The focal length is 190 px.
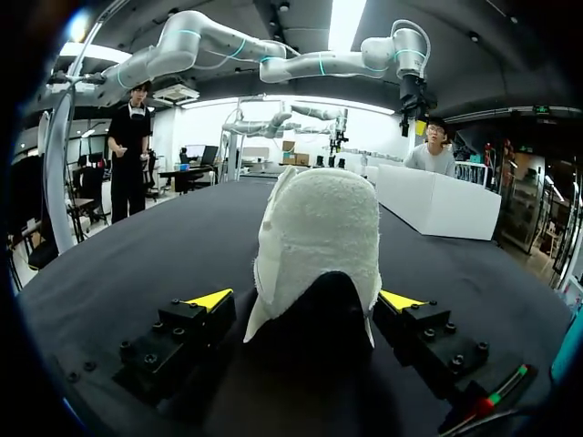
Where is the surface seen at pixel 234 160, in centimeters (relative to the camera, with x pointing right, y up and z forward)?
(-81.1, 73.0, 201.5)

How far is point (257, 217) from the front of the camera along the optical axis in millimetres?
388

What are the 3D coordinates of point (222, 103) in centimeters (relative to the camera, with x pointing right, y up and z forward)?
(-225.3, 330.6, 412.7)

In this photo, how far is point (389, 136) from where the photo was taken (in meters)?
4.121

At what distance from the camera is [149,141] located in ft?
12.148

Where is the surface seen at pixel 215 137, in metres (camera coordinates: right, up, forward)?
(-2.426, 2.334, 4.403)

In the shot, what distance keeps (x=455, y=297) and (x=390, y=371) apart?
146mm

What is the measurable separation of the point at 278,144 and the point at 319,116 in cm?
302.5

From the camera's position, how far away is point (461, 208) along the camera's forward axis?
34.4 centimetres

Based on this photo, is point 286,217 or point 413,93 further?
point 413,93

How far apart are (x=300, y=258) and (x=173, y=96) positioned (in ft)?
18.304

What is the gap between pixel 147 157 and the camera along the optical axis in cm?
285.6

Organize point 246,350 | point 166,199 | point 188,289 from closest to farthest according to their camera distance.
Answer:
point 246,350
point 188,289
point 166,199

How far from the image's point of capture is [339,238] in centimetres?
7.5

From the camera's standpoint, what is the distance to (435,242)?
0.336m

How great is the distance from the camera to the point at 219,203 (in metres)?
0.469

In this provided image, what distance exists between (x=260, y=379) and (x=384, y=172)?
67.0 centimetres

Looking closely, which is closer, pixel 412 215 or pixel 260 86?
pixel 412 215

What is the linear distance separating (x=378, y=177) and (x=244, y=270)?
629mm

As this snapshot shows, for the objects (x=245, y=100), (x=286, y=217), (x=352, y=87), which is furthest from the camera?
(x=352, y=87)

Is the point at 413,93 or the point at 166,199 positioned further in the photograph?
the point at 166,199

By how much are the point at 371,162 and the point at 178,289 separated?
4315 mm

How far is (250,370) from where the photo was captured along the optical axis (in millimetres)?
94
